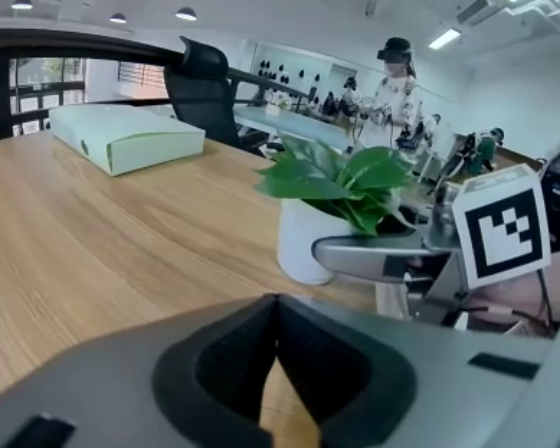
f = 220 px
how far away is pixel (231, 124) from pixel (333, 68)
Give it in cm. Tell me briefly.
The direct distance between pixel (333, 68) and pixel (231, 124) works out to 475.5 cm.
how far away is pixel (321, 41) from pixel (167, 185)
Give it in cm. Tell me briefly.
The direct distance between pixel (167, 185) and pixel (321, 41) works out to 550.1 cm.
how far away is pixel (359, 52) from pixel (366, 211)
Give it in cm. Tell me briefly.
The direct distance between pixel (366, 211) and pixel (359, 52) works out to 546.4 cm.
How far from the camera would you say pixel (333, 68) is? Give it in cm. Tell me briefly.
Looking through the camera, pixel (333, 68) is about 426.4 cm away.
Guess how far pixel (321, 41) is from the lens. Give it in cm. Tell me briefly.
The camera sees pixel (321, 41) at a depth of 383.3 cm.
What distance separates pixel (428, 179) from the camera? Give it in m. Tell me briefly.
The camera sees pixel (428, 179) at a depth of 4.387 m.
